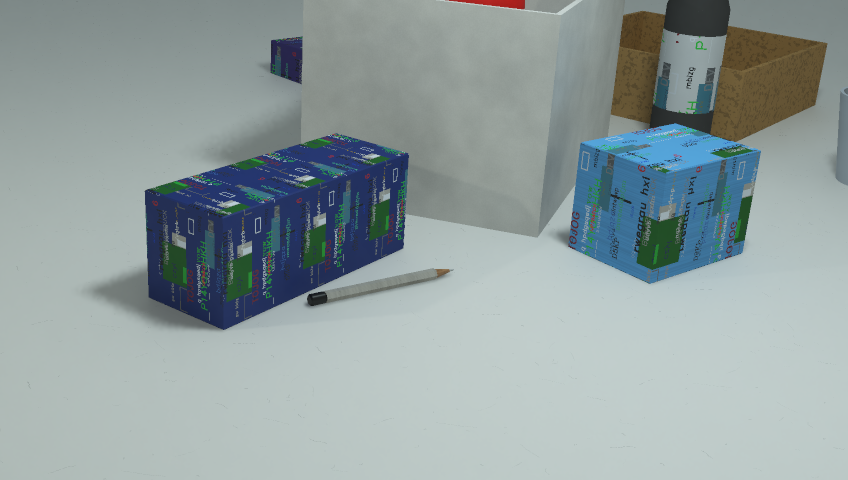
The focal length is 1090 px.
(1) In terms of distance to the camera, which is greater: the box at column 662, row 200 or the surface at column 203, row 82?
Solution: The more distant is the surface at column 203, row 82.
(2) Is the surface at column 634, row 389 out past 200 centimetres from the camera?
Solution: No
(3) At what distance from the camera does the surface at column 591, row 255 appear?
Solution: The surface at column 591, row 255 sits about 80.1 centimetres away.
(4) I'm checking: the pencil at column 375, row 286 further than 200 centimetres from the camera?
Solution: No
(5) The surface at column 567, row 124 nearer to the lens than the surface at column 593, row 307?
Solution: No
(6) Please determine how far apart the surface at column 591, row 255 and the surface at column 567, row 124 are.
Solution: About 12.5 centimetres.
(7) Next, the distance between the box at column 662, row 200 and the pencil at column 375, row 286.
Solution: Roughly 20.4 centimetres.
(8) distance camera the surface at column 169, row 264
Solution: 67.1 centimetres, roughly.
